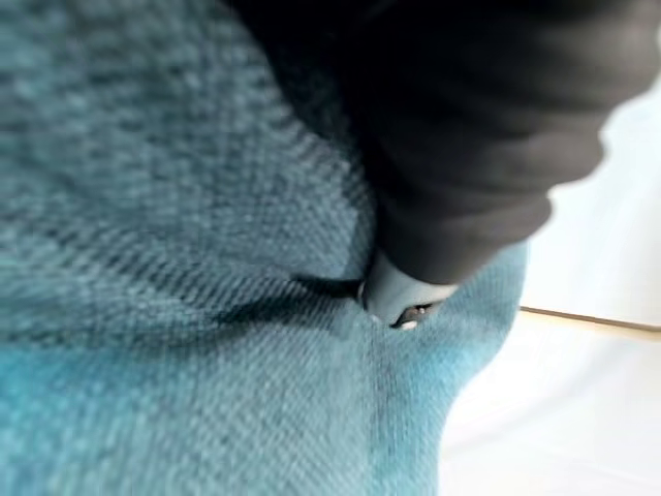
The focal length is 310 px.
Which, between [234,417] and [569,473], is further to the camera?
[569,473]

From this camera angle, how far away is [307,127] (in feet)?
0.20

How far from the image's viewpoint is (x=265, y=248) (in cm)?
7.4

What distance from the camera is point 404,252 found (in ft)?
0.26

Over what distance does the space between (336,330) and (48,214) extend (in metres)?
0.07

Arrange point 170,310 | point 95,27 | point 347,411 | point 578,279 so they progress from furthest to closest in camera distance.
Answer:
point 578,279, point 347,411, point 170,310, point 95,27

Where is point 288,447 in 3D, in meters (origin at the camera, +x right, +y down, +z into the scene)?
(-0.012, 0.047, 0.077)

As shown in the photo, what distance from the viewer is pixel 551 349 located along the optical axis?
77.2cm

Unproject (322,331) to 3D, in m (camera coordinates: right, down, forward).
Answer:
(-0.005, 0.022, 0.091)

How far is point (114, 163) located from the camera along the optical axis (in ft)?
0.17

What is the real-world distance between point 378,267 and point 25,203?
7.4cm

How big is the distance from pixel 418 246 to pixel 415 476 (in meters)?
0.08

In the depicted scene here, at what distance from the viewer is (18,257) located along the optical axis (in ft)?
0.17

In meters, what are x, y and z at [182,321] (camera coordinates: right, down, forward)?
(-0.035, 0.015, 0.069)

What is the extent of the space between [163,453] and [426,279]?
69 millimetres

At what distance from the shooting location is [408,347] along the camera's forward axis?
0.367 feet

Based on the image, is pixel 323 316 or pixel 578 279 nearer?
pixel 323 316

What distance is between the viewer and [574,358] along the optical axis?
74.7 centimetres

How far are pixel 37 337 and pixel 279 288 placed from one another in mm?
48

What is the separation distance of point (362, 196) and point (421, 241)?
1.8 centimetres

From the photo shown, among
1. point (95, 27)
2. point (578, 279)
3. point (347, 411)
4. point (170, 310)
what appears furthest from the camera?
point (578, 279)

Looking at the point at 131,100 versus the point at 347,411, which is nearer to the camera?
the point at 131,100

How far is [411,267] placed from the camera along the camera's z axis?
0.08m
